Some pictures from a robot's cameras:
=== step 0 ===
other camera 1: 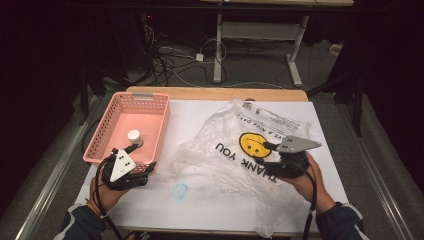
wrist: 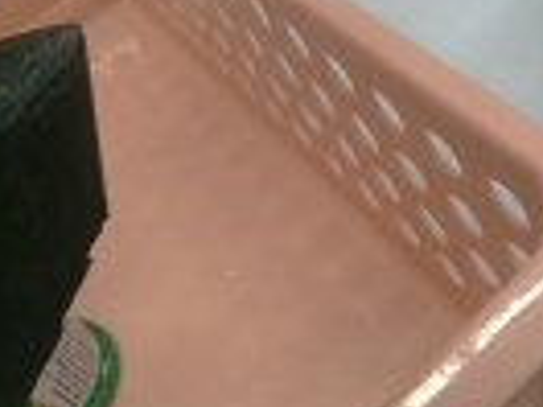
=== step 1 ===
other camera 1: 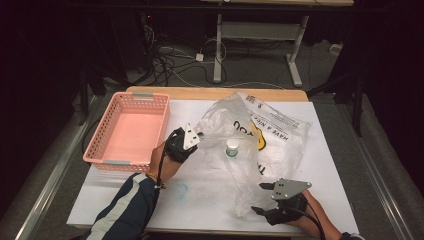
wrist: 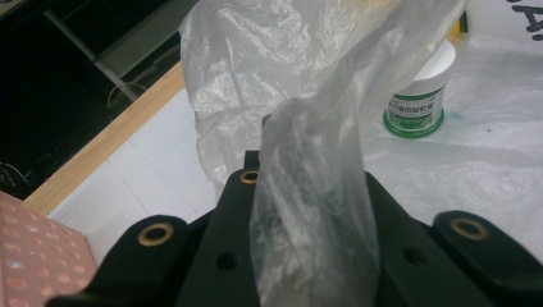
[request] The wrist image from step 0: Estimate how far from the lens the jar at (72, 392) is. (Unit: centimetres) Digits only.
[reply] 21.6
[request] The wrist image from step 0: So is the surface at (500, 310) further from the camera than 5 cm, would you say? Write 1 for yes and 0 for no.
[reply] 1
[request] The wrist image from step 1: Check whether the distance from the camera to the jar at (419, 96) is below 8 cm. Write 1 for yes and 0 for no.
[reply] 0
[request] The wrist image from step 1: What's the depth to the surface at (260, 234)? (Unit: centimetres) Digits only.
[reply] 6.2
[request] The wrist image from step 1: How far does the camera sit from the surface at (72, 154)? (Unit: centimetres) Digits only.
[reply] 165.0
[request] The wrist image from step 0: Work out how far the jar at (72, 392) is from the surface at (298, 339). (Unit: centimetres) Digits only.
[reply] 5.4
